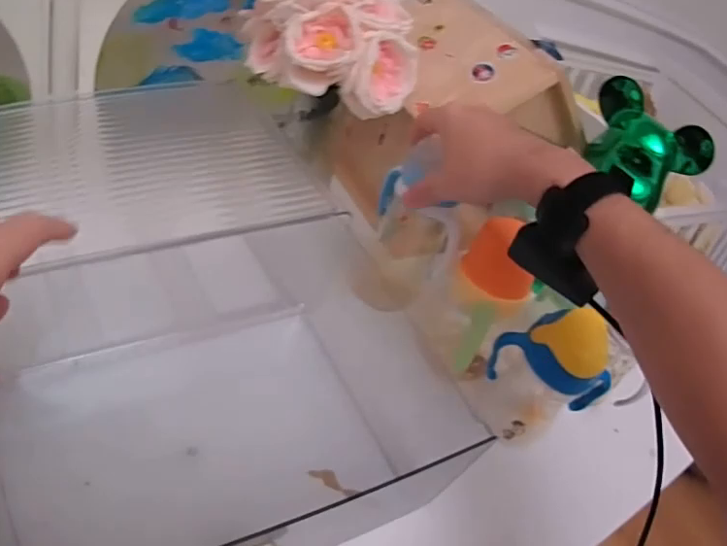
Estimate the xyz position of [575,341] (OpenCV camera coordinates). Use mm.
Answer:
(165, 50, 439)

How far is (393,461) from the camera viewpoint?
47.1 centimetres

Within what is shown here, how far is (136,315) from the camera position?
0.500m

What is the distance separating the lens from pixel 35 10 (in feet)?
1.895

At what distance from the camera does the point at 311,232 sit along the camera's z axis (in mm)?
646

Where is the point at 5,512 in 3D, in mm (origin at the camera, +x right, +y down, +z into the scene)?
(-249, 165, 337)

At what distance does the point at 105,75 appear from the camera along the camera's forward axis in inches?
27.92

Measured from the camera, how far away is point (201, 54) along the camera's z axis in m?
0.806

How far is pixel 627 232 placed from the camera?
1.073 feet

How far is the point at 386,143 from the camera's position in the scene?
2.195 feet

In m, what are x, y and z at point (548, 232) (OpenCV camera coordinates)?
(0.122, -0.028, 0.380)

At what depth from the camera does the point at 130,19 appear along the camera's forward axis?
0.694 metres
